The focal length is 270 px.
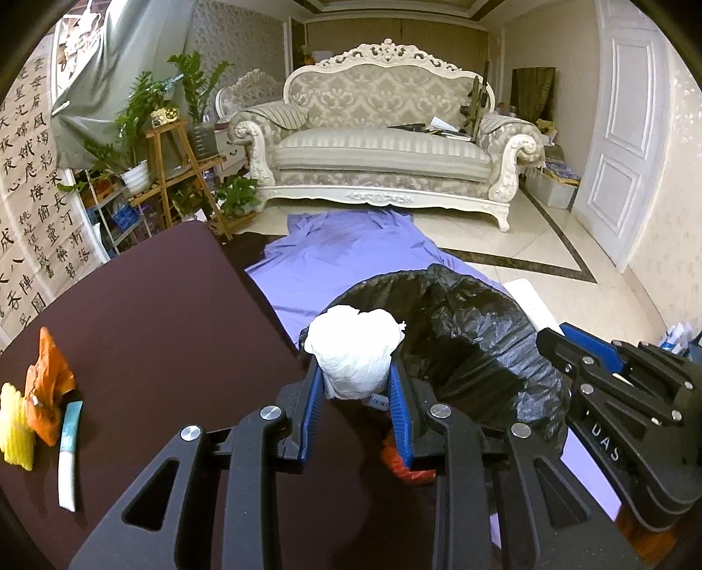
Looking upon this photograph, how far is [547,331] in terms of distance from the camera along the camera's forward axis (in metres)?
0.13

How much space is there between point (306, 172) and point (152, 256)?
136.3cm

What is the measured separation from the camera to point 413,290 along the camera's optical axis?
317 mm

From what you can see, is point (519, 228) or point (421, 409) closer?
point (421, 409)

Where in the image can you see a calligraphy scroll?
(31, 206)

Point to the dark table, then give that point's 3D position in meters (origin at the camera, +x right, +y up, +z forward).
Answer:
(154, 316), at (-0.169, -0.018, 0.180)

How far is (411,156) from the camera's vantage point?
125.4cm

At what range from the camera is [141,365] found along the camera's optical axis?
5.73 inches

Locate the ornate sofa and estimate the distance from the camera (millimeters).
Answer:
(382, 145), 1264 millimeters

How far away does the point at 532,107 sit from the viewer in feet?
6.49

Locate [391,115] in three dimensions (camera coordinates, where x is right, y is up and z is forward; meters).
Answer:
(0.263, 1.283, 1.602)

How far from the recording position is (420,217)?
59.98 inches

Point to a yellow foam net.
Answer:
(16, 430)

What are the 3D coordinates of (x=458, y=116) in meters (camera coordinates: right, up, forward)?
(0.739, 1.278, 1.505)

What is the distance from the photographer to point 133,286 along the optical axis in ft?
0.69

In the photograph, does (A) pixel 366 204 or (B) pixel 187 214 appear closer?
(B) pixel 187 214

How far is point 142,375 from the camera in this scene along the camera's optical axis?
140 millimetres

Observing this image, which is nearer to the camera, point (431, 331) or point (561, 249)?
point (431, 331)

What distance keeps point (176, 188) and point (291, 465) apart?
148.1 centimetres

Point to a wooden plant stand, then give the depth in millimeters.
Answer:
[184, 176], 1023 millimeters

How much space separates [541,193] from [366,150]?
5.666ft

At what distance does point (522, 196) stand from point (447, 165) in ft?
3.97

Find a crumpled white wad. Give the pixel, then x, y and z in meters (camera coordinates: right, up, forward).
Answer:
[353, 351], at (0.000, -0.022, 0.105)
